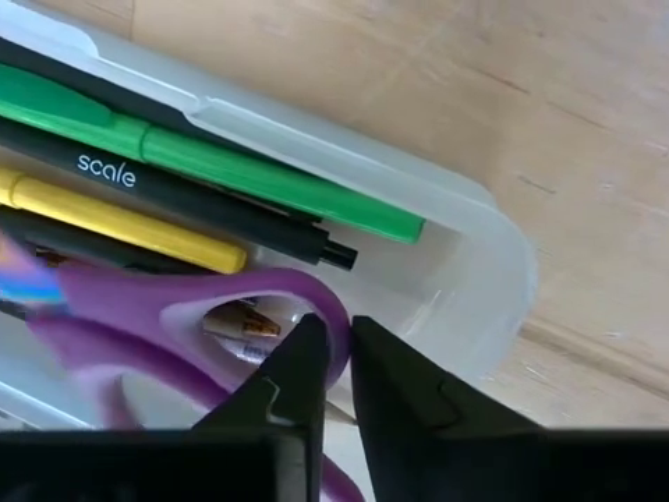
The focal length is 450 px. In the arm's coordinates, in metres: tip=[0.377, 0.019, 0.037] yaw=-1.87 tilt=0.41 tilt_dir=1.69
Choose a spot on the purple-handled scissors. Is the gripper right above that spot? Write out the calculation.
Purple-handled scissors: at (155, 342)
Spot straight below the gripper: (373, 263)
Error right in the image ≈ -0.050 m
Error up in the image ≈ -0.011 m
Image right, in the arm's axes = (cos(yaw), sin(yaw)) = (cos(-1.87), sin(-1.87)) = (-0.295, -0.956)
Image up, in the arm's axes = (-sin(yaw), cos(yaw)) = (0.956, -0.295)
Move = error right × image right + error up × image up = -0.050 × (-0.295, -0.956) + (-0.011) × (0.956, -0.295) = (0.004, 0.051) m
Goal = tip + move = (0.377, 0.019) + (0.004, 0.051) = (0.381, 0.070) m
Length of the move = √(0.004² + 0.051²) = 0.051 m
Lined up (within 0.02 m)? 0.051 ≥ 0.02, so no
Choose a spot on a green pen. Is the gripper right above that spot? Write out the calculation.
Green pen: at (181, 147)
Spot straight below the gripper: (373, 263)
Error right in the image ≈ -0.050 m
Error up in the image ≈ 0.037 m
Image right, in the arm's axes = (cos(yaw), sin(yaw)) = (cos(-1.87), sin(-1.87)) = (-0.295, -0.956)
Image up, in the arm's axes = (-sin(yaw), cos(yaw)) = (0.956, -0.295)
Move = error right × image right + error up × image up = -0.050 × (-0.295, -0.956) + 0.037 × (0.956, -0.295) = (0.050, 0.037) m
Goal = tip + move = (0.377, 0.019) + (0.050, 0.037) = (0.427, 0.056) m
Length of the move = √(0.050² + 0.037²) = 0.062 m
Lined up (within 0.02 m)? 0.062 ≥ 0.02, so no
